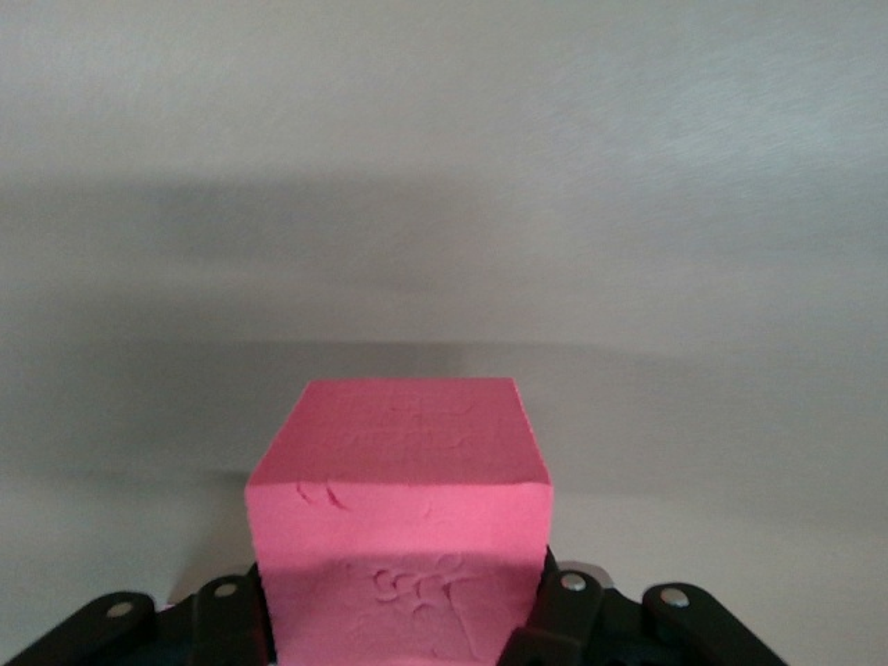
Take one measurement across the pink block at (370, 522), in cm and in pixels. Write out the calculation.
True size ≈ 6.1 cm
Endpoints: (250, 522), (550, 522)
Apparent size = 550 − 250 = 300 px
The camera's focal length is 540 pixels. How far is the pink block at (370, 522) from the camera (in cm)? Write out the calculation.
Distance from the camera = focal length × true size ÷ apparent size = 540 × 6.1 ÷ 300 = 11.0 cm
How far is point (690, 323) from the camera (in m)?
0.208
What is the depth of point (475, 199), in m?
0.201
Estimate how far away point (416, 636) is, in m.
0.117
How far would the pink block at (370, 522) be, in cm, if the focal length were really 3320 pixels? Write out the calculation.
Distance from the camera = focal length × true size ÷ apparent size = 3320 × 6.1 ÷ 300 = 67.5 cm
